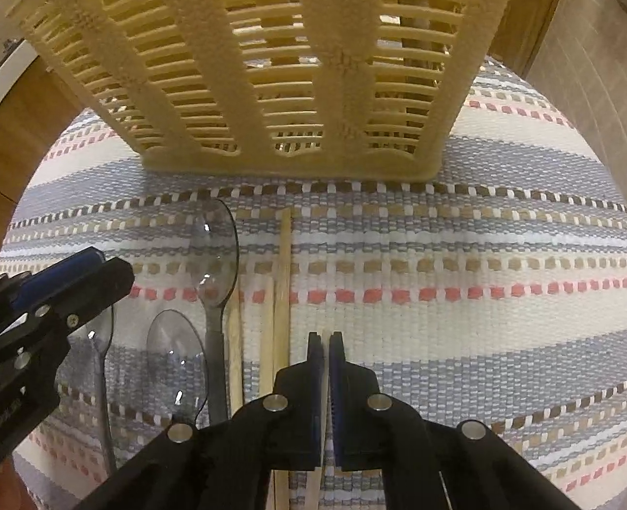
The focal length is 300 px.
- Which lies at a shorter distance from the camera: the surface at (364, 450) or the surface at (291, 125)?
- Going with the surface at (364, 450).
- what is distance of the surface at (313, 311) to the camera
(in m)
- About 0.14 meters.
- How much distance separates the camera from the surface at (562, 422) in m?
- I'd estimate 0.10 meters.
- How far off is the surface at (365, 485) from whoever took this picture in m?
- 0.11 meters.
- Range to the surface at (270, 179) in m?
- That's 0.16 meters.
